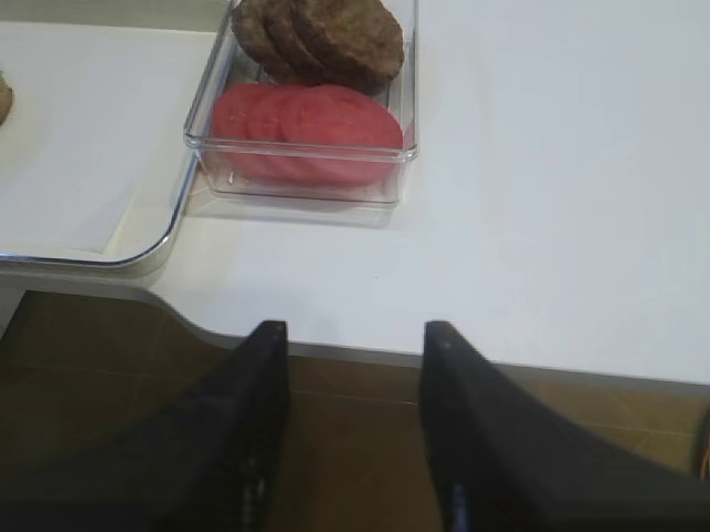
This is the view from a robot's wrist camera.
What distance is the spot at (691,392) from the camera at?
27.9 centimetres
Depth order question: does the spot at (59,355) come after the spot at (283,405) going away from the camera? True or false?
true
The spot at (477,254) and the spot at (283,405): distance?
22.3 centimetres
distance camera the spot at (395,448)
98.8 centimetres
Let me know the depth of the spot at (283,61).
35.9 centimetres
depth of the spot at (477,254)
31.6 centimetres
